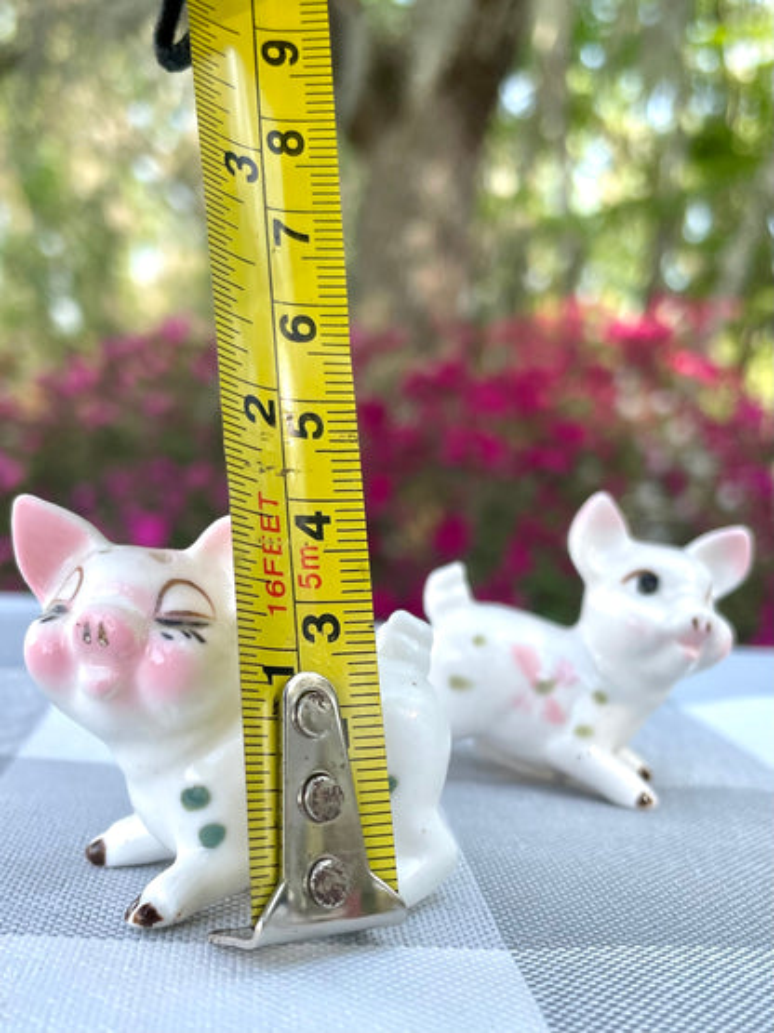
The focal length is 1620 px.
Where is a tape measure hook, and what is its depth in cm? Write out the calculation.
Position in the image: (319, 832)
Edges: (317, 674), (319, 935)
Size in the image = sqrt((319 - 317)^2 + (935 - 674)^2) = 261 px
Actual size: about 2.4 cm
Depth = focal length * actual size / size in the image = 1620 * 2.4 / 261 = 14.9 cm
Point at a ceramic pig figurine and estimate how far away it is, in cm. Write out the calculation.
Position in the image: (188, 704)
Edges: (13, 540), (434, 886)
Size in the image = sqrt((434 - 13)^2 + (886 - 540)^2) = 545 px
Actual size: about 5.6 cm
Depth = focal length * actual size / size in the image = 1620 * 5.6 / 545 = 16.6 cm
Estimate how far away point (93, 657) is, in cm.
16.3
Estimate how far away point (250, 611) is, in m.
0.15
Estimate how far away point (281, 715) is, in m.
0.15
